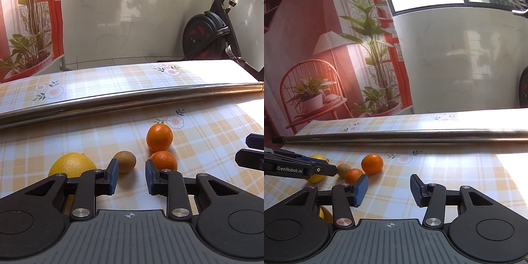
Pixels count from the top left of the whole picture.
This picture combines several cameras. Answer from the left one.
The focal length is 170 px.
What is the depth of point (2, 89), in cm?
30.0
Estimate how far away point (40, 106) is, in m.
0.231
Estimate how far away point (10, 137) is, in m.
0.219
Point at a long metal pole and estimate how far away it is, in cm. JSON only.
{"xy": [111, 103], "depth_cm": 26.1}
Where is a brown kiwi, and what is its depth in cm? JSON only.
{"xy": [126, 160], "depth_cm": 19.5}
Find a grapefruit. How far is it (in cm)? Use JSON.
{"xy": [72, 165], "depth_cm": 15.1}
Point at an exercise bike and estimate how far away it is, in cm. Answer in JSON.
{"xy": [220, 31], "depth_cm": 87.6}
